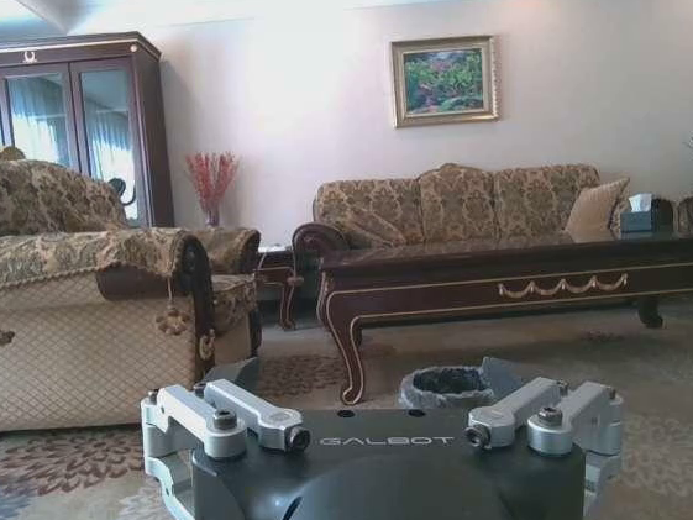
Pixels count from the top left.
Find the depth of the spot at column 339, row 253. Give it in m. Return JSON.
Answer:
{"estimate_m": 2.370}
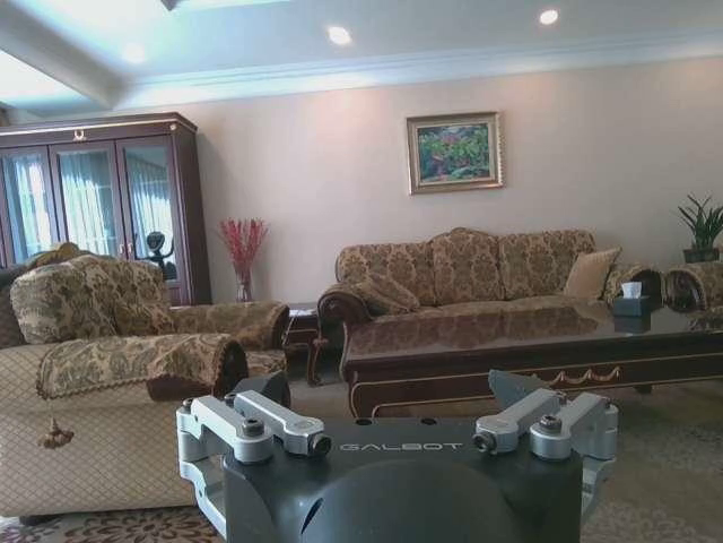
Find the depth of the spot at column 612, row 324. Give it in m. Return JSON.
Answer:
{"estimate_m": 1.959}
